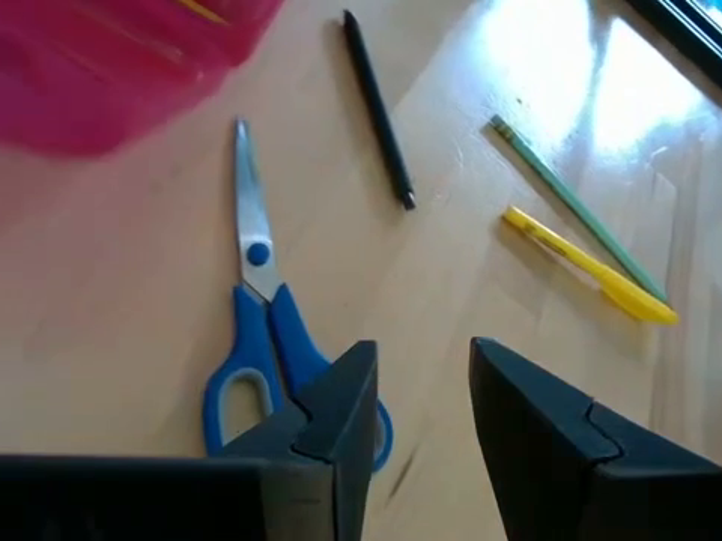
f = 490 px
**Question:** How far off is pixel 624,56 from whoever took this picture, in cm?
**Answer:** 47.1 centimeters

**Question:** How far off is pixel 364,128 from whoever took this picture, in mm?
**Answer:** 290 millimeters

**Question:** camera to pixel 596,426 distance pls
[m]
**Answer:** 0.064 meters

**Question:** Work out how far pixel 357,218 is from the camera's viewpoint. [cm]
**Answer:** 26.6 centimeters

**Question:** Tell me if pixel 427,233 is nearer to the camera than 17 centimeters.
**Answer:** no

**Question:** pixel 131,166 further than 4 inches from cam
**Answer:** yes

